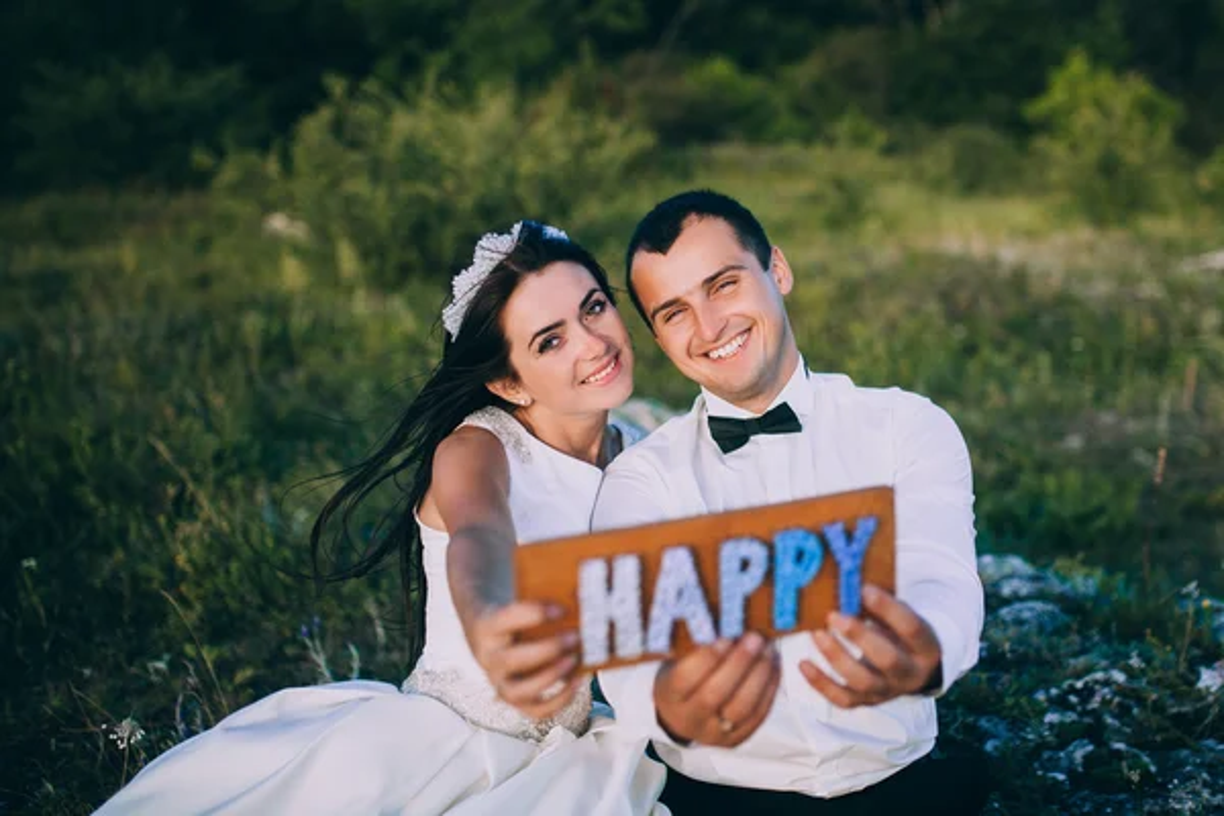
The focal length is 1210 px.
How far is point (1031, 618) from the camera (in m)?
4.371
